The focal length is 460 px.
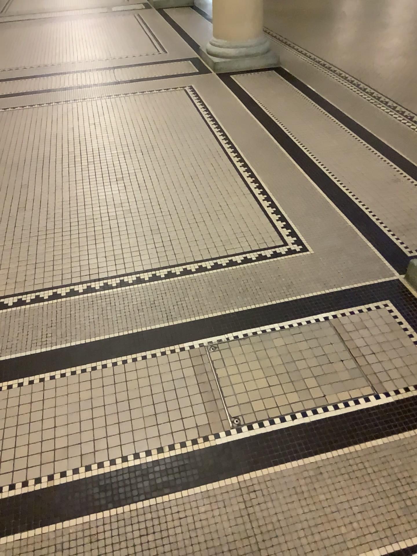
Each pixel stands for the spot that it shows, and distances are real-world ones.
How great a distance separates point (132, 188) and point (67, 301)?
3.56 feet

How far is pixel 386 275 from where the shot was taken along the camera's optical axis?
7.15 feet

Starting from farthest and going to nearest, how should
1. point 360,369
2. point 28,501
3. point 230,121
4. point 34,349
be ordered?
point 230,121
point 34,349
point 360,369
point 28,501

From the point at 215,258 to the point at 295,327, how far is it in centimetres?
62

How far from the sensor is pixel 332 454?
1503 mm

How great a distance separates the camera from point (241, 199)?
2.83 meters

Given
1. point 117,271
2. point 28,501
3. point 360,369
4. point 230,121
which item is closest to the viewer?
point 28,501

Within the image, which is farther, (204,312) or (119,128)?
(119,128)

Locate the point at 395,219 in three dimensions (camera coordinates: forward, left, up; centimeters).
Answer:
(255, -104, 29)

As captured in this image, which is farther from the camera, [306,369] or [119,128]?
[119,128]

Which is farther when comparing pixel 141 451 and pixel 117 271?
pixel 117 271

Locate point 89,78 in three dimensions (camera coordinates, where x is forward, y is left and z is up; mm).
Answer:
(4895, 1262, 2064)

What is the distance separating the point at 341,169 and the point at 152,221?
4.38 ft

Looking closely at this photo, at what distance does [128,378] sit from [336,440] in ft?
2.62

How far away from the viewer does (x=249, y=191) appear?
9.52 feet

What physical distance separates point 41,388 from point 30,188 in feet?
5.74

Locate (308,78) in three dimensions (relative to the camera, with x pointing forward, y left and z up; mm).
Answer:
(4770, -1046, 2011)

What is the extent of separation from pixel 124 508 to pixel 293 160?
8.21 ft

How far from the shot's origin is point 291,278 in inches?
87.5

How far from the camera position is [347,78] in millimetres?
4660

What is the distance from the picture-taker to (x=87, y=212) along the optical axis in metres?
2.79

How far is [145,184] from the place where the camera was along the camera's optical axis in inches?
119

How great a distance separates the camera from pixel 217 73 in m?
4.98
